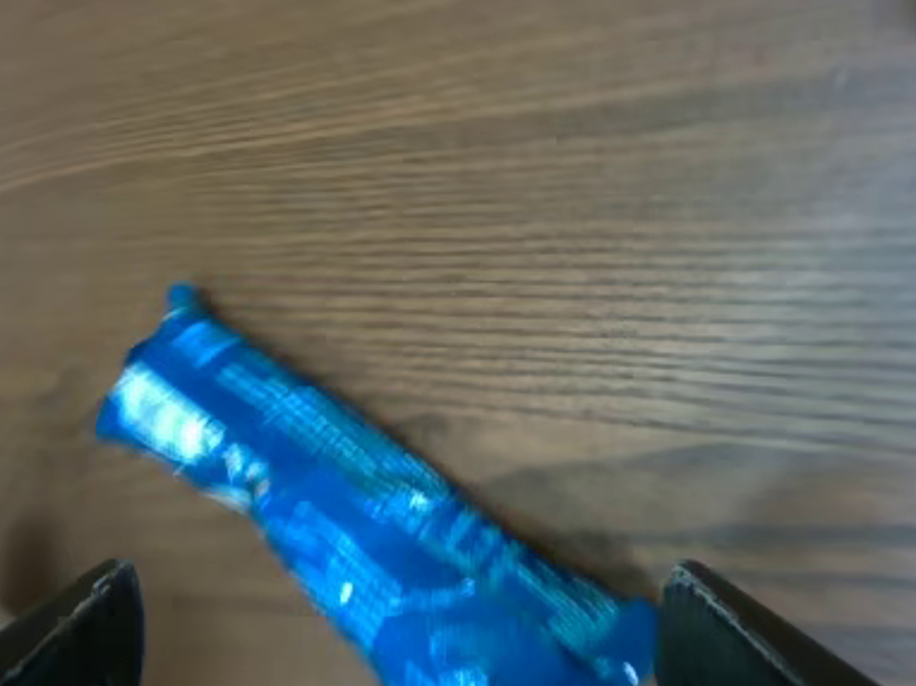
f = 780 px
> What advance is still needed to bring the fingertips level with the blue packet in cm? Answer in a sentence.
Projected onto the approach axis, the distance from the fingertips to the blue packet comes to 6.4cm.
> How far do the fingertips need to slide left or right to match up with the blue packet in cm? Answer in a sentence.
Lining my fingers up with the blue packet takes a sideways move of 2.5cm right.
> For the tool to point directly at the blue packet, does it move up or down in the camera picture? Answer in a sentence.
For the fingers to point right at the blue packet, the wrist-cam view says move down.
